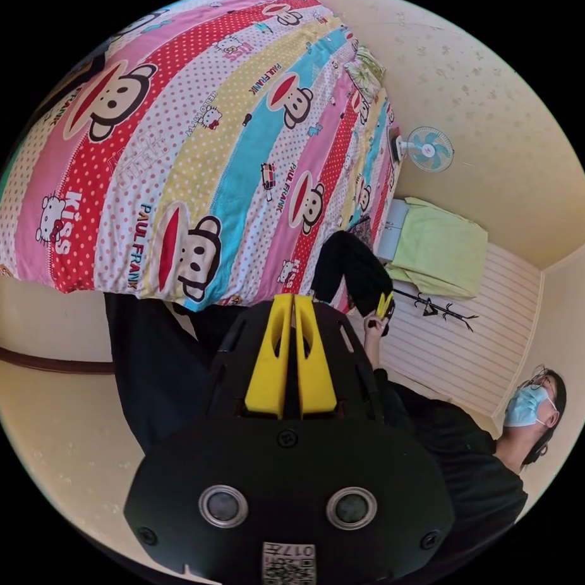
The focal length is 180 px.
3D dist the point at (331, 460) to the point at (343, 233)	691mm
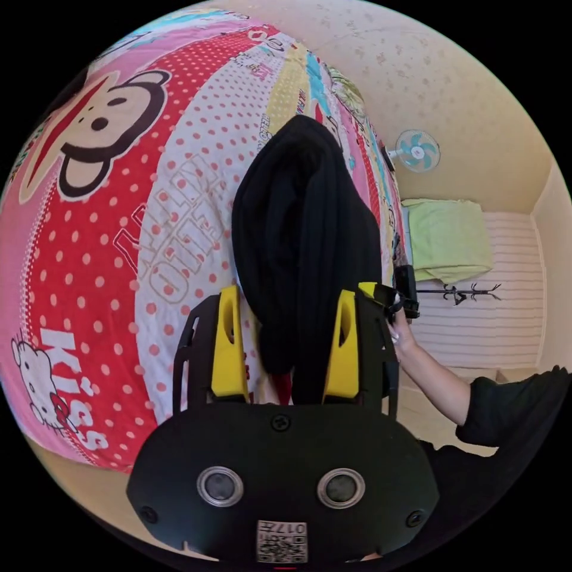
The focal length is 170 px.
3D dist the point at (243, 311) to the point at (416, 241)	2024mm
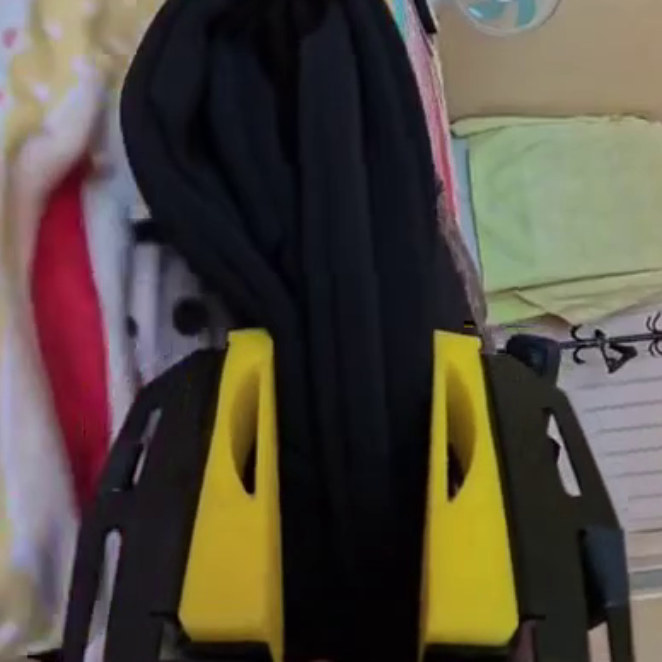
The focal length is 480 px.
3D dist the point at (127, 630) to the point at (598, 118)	2422mm
